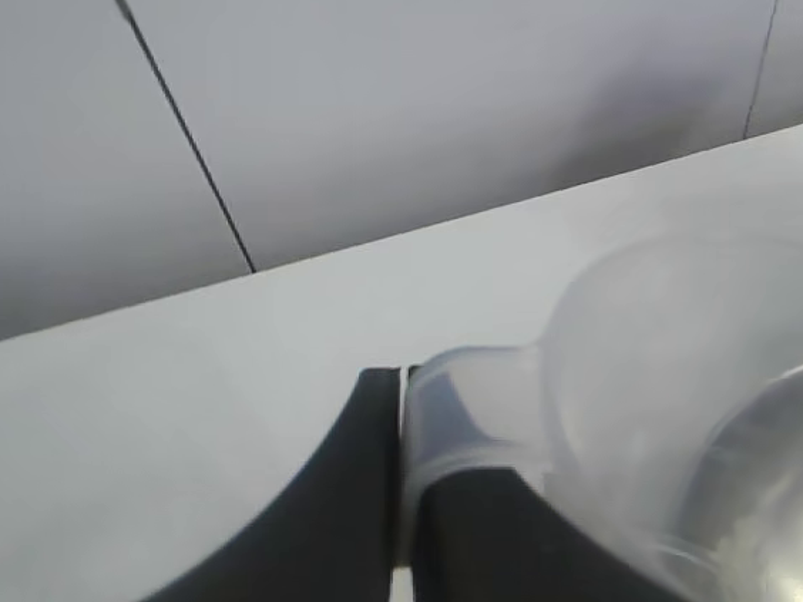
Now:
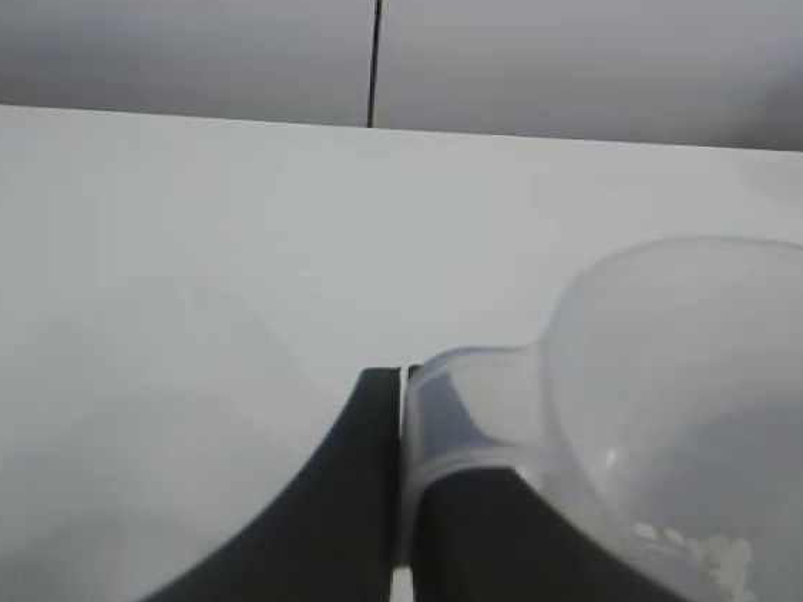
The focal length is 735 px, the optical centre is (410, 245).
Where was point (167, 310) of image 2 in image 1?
[53, 559]
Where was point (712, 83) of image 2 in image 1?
[506, 126]
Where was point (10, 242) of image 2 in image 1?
out of view
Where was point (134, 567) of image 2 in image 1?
out of view
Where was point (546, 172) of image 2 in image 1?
[370, 279]
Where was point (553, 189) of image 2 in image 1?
[378, 296]
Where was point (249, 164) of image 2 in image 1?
[103, 367]
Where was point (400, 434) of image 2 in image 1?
on the gripper
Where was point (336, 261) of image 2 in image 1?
[194, 450]
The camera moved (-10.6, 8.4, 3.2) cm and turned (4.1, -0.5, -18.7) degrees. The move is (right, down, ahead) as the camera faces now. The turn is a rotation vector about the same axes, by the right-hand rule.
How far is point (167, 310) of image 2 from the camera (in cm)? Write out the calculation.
Same point in image 1: (53, 559)
Lens distortion: small
With the camera's turn undone = (53, 559) rotated by (-4.1, 0.5, 18.7) degrees = (-41, 485)
Disparity in x = -41 − 167 = -208 px
Pixels from centre = -41 − 410 = -451 px
Depth = (focal length × move right − pixels from centre × move ahead) / disparity = (735 × (-10.6) − (-451) × 3.2) / (-208) = (-7791 − (-1443.2)) / (-208) = -6347.8 / (-208) = 30.5 cm
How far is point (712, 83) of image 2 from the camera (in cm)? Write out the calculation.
Same point in image 1: (506, 126)
Lens distortion: small
With the camera's turn undone = (506, 126) rotated by (-4.1, 0.5, 18.7) degrees = (536, 216)
Disparity in x = 536 − 712 = -176 px
Pixels from centre = 536 − 410 = 126 px
Depth = (focal length × move right − pixels from centre × move ahead) / disparity = (735 × (-10.6) − 126 × 3.2) / (-176) = (-7791 − 403.2) / (-176) = -8194.2 / (-176) = 46.6 cm
